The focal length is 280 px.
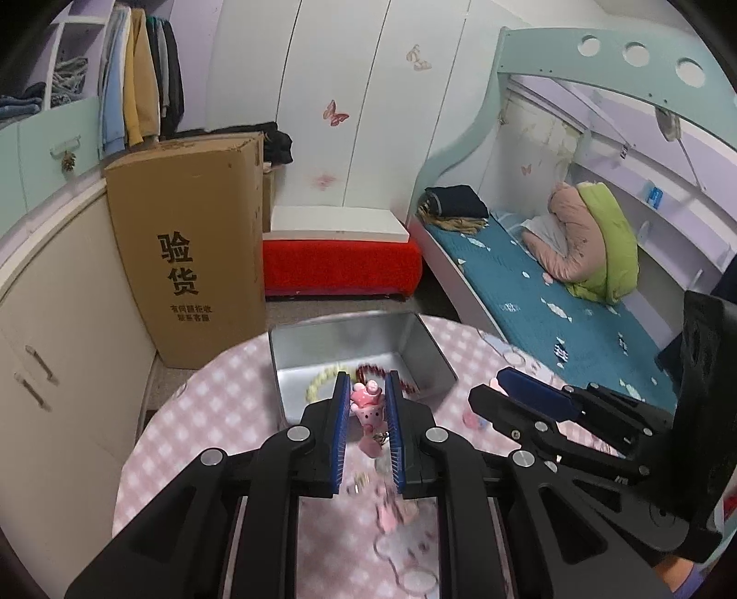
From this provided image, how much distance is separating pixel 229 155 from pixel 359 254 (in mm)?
787

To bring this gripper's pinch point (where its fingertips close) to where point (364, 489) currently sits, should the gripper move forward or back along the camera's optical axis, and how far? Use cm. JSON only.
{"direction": "forward", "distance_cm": 7.5}

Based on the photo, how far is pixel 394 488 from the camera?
0.684 feet

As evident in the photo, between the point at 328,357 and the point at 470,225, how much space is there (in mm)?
1299

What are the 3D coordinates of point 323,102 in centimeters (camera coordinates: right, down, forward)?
(-21.9, -96.9, 106.5)

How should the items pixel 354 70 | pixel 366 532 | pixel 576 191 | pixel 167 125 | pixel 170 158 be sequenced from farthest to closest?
pixel 576 191
pixel 354 70
pixel 167 125
pixel 170 158
pixel 366 532

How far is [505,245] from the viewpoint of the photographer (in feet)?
4.52

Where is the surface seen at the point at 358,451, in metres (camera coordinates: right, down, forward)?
(-0.011, 0.126, 0.231)

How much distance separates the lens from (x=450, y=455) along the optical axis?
0.223 ft

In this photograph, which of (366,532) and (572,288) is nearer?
(366,532)

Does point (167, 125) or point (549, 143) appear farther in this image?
point (549, 143)

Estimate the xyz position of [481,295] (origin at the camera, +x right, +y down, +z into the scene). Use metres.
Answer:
(0.414, -0.052, 1.010)

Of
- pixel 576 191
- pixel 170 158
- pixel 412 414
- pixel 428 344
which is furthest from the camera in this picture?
pixel 576 191

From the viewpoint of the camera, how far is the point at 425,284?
169.3cm

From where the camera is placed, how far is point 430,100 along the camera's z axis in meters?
1.14

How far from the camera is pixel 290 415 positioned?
0.793 ft

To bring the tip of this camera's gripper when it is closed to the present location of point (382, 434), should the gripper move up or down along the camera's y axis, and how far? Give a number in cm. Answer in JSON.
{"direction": "down", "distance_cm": 2.0}

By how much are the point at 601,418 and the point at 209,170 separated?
0.79 metres

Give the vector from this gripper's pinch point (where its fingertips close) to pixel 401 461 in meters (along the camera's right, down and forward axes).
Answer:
(0.009, 0.008, -0.059)

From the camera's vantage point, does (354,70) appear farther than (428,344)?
Yes

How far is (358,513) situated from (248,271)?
758mm

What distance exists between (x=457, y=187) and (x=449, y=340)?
130.5 cm

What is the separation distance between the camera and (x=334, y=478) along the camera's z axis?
6.5cm

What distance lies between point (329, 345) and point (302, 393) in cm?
5.5

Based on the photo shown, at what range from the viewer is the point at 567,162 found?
4.814 feet

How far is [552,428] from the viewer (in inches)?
4.19

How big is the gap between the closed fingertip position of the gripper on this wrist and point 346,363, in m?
0.17
